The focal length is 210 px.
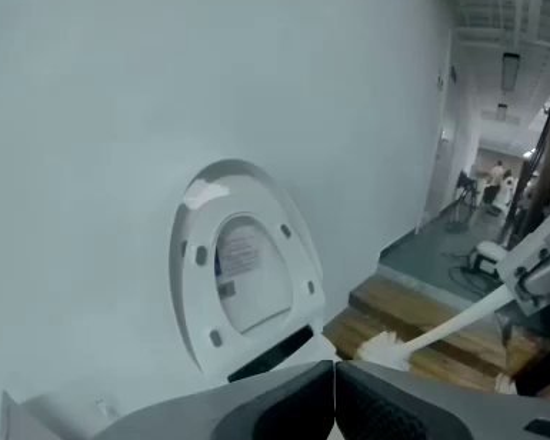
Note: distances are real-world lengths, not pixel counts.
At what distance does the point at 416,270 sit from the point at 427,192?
0.991 meters

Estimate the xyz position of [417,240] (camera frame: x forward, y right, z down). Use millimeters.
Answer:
(1803, 1375, 168)

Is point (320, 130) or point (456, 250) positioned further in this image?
point (456, 250)

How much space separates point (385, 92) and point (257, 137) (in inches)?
31.82

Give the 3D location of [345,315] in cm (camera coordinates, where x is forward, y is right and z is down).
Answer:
(123.2, 42.9, 60.2)

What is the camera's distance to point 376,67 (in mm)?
886

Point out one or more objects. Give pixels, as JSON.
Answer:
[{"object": "brush", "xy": [389, 347]}]

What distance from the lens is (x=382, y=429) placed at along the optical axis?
5.2 cm

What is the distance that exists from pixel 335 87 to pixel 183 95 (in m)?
0.554

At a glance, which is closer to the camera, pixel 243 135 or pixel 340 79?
pixel 243 135

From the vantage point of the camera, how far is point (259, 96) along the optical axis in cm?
60.0

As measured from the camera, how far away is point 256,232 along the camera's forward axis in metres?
0.600

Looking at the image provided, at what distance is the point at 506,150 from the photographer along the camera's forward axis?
2100 mm

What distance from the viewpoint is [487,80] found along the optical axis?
2127 mm

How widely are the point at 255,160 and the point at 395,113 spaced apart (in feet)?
3.130

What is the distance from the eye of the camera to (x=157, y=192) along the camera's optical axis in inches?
19.77

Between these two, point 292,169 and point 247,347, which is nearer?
point 247,347

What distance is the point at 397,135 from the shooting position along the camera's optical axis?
116.4 cm
